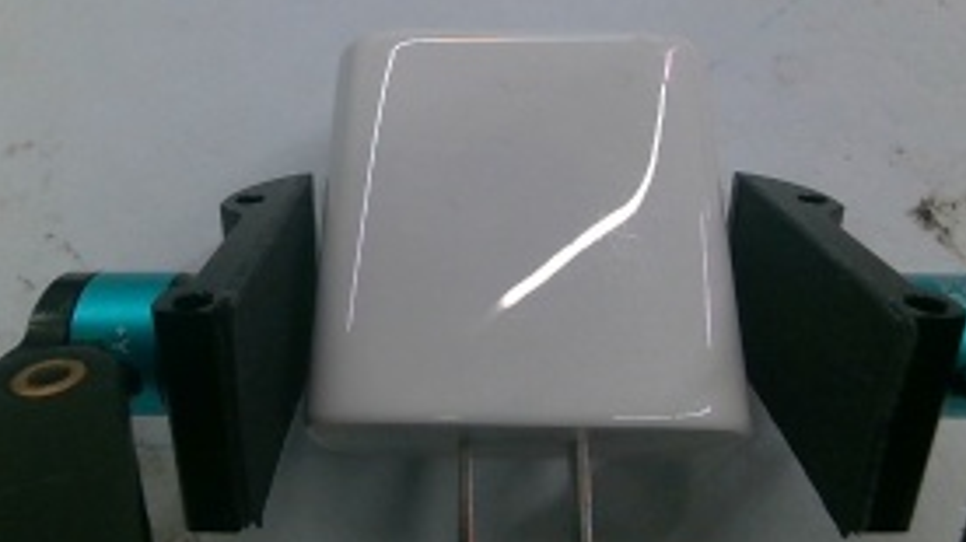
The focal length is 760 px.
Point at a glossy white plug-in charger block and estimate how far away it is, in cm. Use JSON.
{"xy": [530, 319], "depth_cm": 7.4}
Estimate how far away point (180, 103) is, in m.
0.124
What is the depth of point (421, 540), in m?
0.097
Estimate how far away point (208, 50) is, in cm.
12.8
